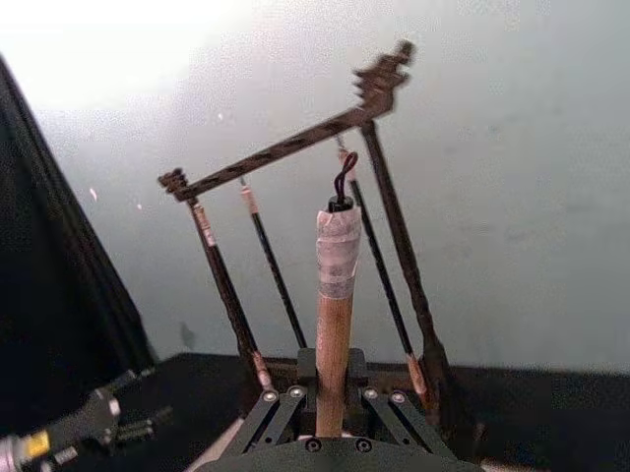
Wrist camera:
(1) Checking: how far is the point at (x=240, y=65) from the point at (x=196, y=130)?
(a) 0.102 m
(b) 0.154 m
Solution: (b)
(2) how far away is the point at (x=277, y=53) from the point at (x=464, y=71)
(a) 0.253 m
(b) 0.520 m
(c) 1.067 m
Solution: (a)
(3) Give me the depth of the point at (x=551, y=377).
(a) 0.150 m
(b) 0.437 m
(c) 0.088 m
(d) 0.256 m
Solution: (b)
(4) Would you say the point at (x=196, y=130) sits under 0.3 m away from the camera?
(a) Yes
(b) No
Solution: (b)
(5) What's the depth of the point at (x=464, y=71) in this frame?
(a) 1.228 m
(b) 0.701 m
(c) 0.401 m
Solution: (c)
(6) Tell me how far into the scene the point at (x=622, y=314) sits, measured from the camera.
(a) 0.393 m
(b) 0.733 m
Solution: (a)
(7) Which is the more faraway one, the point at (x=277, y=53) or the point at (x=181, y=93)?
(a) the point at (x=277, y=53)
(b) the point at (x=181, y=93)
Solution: (b)
